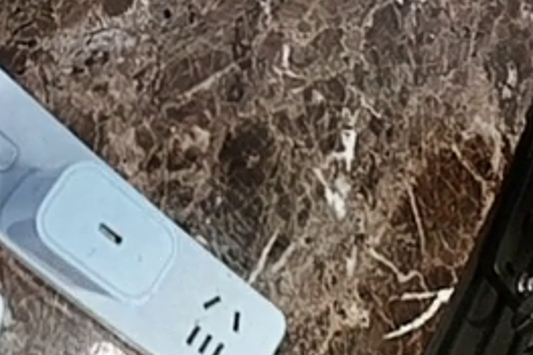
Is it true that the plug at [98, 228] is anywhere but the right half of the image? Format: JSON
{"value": "yes"}
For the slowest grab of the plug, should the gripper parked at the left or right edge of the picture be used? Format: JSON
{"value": "right"}
